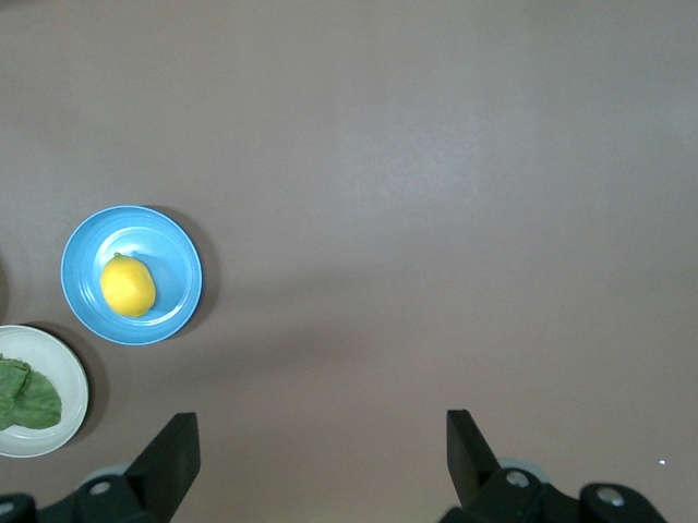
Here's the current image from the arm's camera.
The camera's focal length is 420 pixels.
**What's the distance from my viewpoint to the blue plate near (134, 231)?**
59.8 centimeters

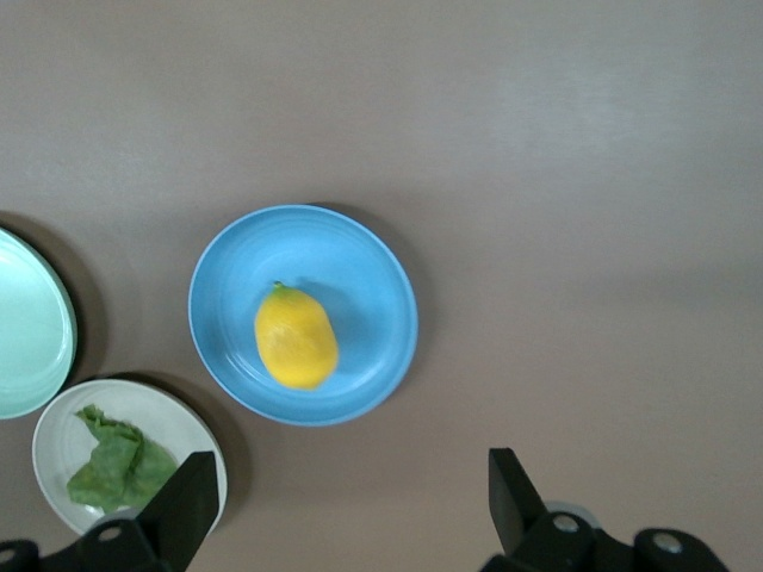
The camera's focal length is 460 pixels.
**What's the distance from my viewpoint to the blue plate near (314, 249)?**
39.9 centimeters

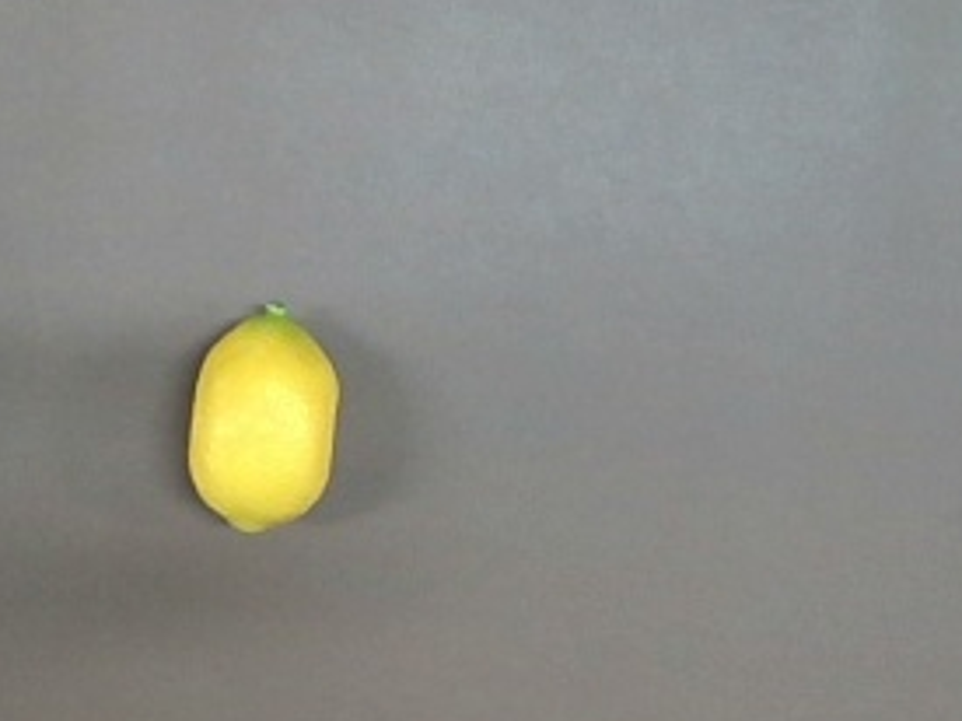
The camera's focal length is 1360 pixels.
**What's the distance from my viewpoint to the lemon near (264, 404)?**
53.0 centimeters

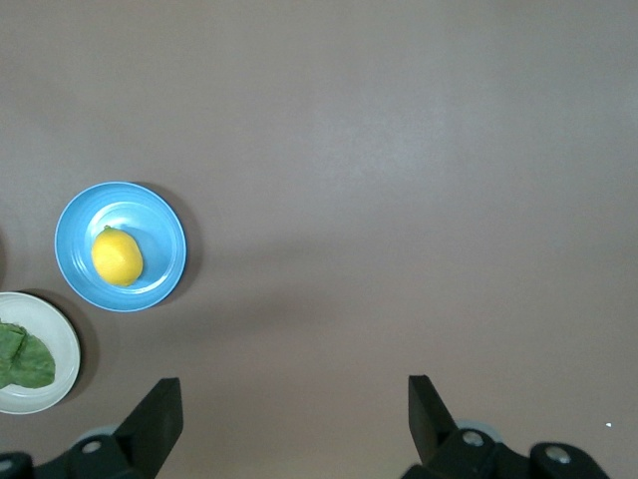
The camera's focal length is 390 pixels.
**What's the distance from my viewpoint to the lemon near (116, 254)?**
54.0 centimeters

